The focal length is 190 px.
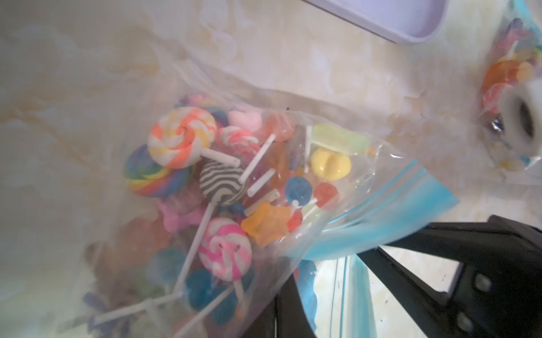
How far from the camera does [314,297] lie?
0.437 feet

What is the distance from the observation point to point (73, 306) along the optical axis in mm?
85

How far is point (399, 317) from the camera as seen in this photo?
17.0 cm

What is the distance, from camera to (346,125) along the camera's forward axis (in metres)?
0.130

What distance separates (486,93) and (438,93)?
0.069 metres

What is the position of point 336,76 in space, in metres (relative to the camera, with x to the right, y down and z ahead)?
(0.042, -0.053, 0.123)

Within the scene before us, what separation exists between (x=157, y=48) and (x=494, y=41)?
0.299 m

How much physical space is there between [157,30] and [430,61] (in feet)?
0.642

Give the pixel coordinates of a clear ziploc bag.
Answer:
(381,211)

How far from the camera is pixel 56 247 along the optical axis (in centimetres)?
8.1

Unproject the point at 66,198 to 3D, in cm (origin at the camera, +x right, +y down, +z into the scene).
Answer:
(-8.8, 1.4, 8.1)

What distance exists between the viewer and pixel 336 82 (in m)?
0.124

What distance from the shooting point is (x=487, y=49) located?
0.183m

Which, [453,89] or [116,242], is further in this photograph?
[453,89]

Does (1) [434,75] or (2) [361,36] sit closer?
(2) [361,36]

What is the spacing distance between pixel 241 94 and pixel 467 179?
0.237m

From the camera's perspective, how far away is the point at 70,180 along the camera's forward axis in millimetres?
80

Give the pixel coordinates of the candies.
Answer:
(182,140)

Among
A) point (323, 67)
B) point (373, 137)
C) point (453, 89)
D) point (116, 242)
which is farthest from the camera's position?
point (453, 89)
